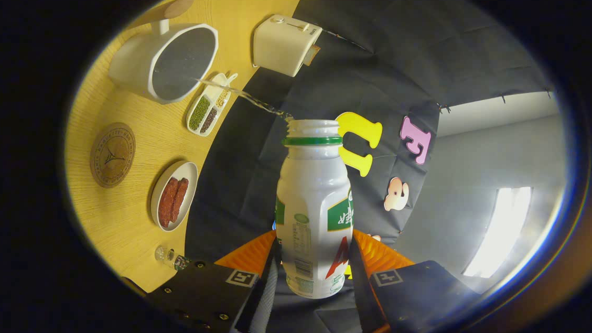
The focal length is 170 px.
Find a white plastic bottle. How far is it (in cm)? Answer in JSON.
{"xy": [314, 200], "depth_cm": 9.3}
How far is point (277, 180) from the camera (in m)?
0.75
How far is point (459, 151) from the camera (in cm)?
146.4
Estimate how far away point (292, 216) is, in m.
0.10
